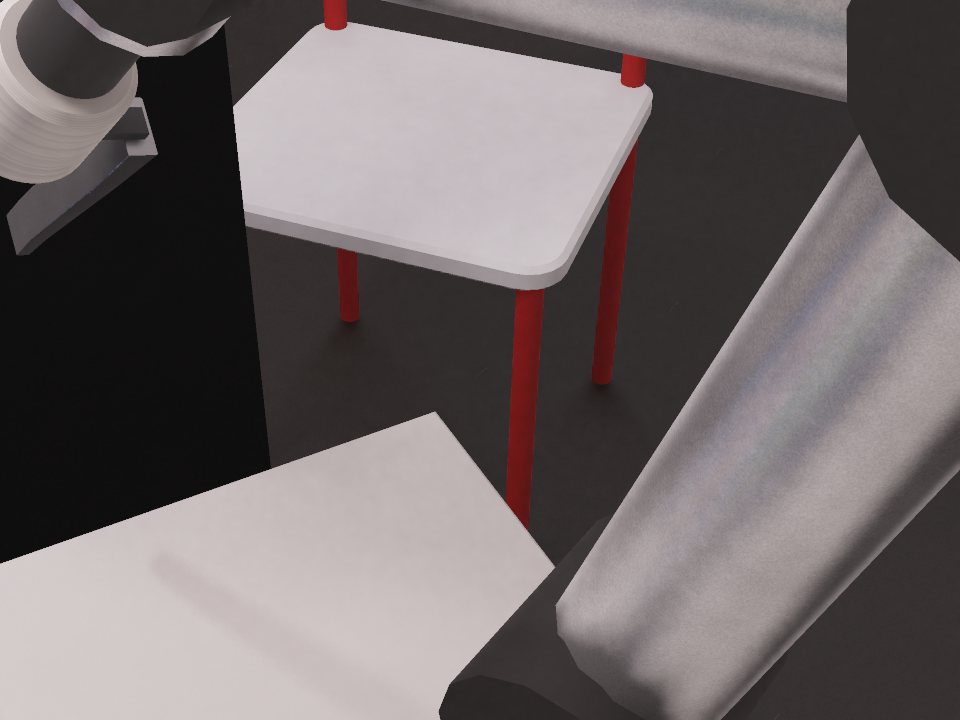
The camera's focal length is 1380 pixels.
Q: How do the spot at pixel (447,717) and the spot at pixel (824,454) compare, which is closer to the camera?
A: the spot at pixel (824,454)
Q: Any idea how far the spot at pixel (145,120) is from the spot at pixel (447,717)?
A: 294 mm
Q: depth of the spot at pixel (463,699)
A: 490 mm
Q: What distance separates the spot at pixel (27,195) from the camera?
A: 677 mm
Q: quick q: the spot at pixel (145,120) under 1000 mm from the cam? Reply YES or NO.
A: YES
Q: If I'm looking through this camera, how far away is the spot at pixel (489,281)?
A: 1351 mm
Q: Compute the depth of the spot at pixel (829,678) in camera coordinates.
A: 1532 mm
